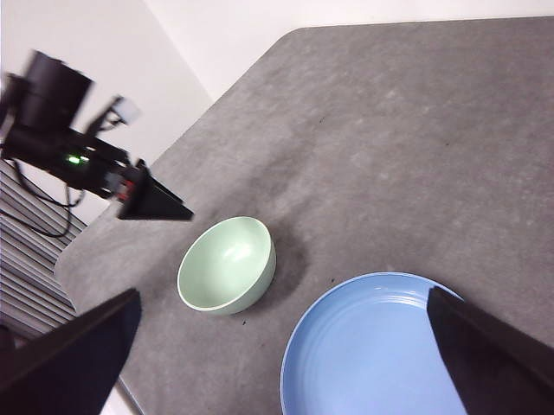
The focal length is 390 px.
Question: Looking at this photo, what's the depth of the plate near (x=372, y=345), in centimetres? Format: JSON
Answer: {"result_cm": 39.1}

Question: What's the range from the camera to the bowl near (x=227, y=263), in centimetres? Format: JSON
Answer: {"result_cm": 55.7}

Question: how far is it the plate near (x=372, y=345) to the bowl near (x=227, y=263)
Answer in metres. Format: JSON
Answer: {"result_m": 0.244}

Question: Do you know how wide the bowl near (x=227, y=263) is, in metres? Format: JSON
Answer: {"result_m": 0.135}

